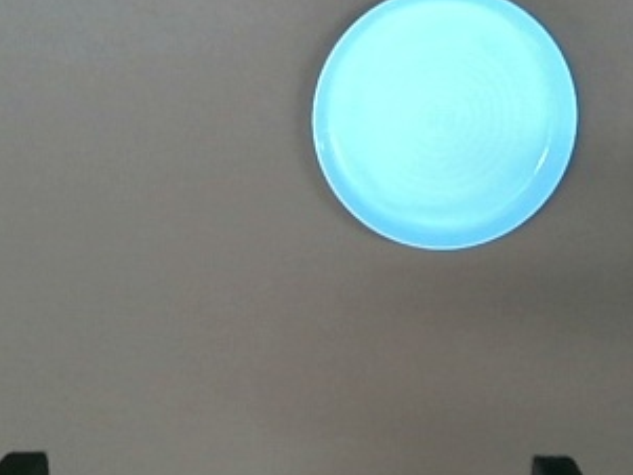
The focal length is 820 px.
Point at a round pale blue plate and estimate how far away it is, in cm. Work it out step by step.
Position in the image: (444, 112)
Endpoints: (314, 117), (577, 117)
Span in the image = 577 - 314 = 263 px
True span ≈ 18.6 cm
Depth = focal length × true span / span in the image = 820 × 18.6 / 263 = 58.0 cm
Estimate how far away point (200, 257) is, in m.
0.616
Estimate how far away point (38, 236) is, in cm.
61.7
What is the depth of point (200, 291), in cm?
62.0
